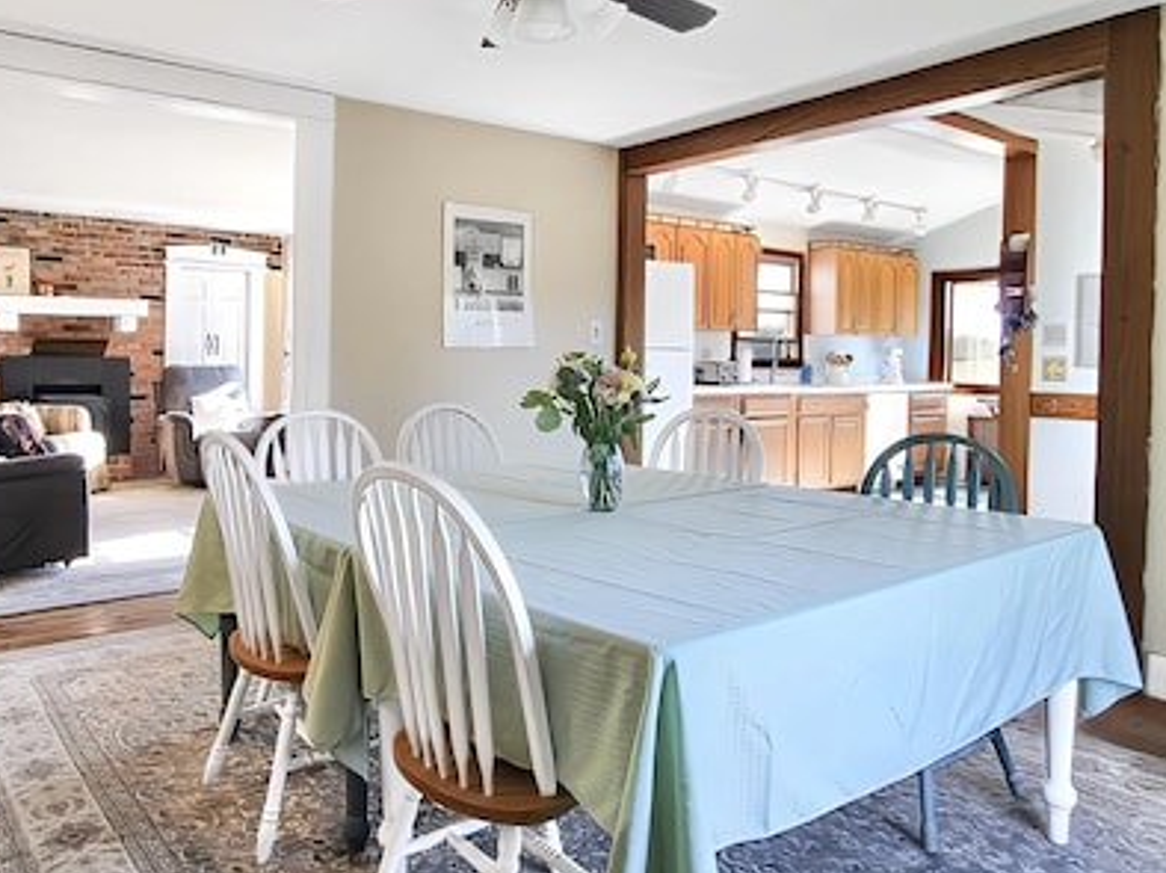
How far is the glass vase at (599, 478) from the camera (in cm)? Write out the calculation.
Edges: (602, 445), (602, 512)
Real size ≈ 16.9 cm
Size in pixels = 512 - 445 = 67 px
Focal length ≈ 930 px
Depth = focal length * real size / size in pixels = 930 * 16.9 / 67 = 234.6 cm
